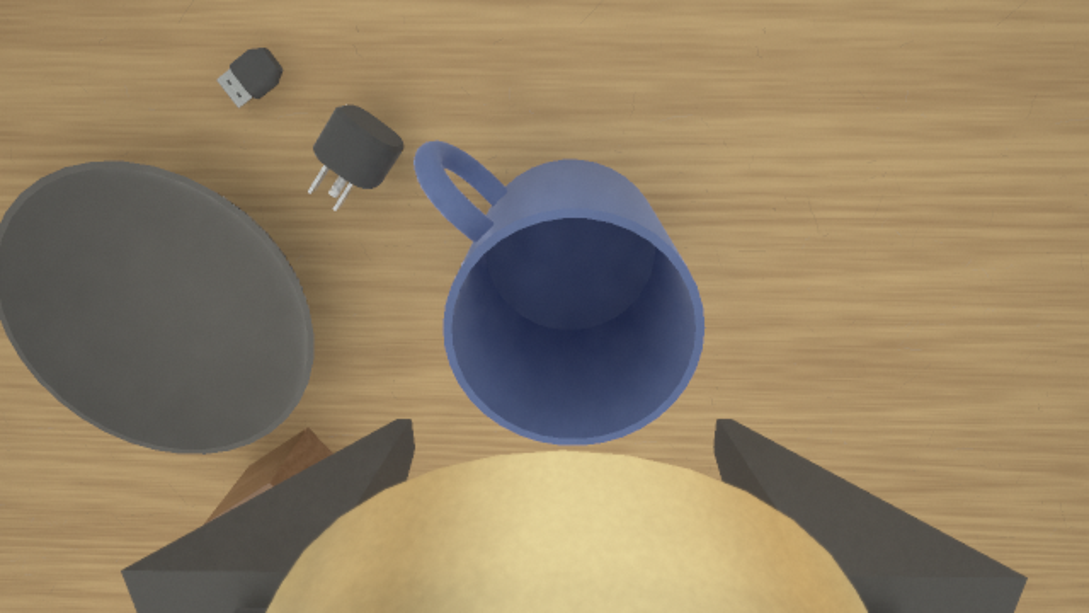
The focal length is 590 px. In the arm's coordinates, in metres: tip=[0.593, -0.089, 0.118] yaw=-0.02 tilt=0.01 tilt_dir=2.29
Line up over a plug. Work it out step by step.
Plug: pixel (354, 150)
Spot straight below the gripper: (563, 243)
Error right in the picture: about -0.087 m
Error up in the picture: about 0.048 m
Picture right, in the arm's axes = (cos(yaw), sin(yaw)) = (cos(-0.02), sin(-0.02)) = (1.000, -0.020)
Picture up, in the arm's axes = (-sin(yaw), cos(yaw)) = (0.020, 1.000)
Move = error right * picture right + error up * picture up = -0.087 * (1.000, -0.020) + 0.048 * (0.020, 1.000) = (-0.086, 0.050) m
New position = tip + move = (0.593, -0.089) + (-0.086, 0.050) = (0.507, -0.039) m
Length of the move = sqrt((-0.086)^2 + 0.050^2) = 0.099 m
Lined up to begin with (within 0.02 m)? 0.099 >= 0.02, so no
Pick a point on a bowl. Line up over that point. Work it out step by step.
Bowl: pixel (153, 307)
Spot straight below the gripper: (563, 243)
Error right in the picture: about -0.212 m
Error up in the picture: about -0.033 m
Picture right, in the arm's axes = (cos(yaw), sin(yaw)) = (cos(-0.02), sin(-0.02)) = (1.000, -0.020)
Picture up, in the arm's axes = (-sin(yaw), cos(yaw)) = (0.020, 1.000)
Move = error right * picture right + error up * picture up = -0.212 * (1.000, -0.020) + (-0.033) * (0.020, 1.000) = (-0.213, -0.029) m
New position = tip + move = (0.593, -0.089) + (-0.213, -0.029) = (0.380, -0.118) m
Length of the move = sqrt((-0.213)^2 + (-0.029)^2) = 0.215 m
Lined up to begin with (within 0.02 m)? 0.215 >= 0.02, so no
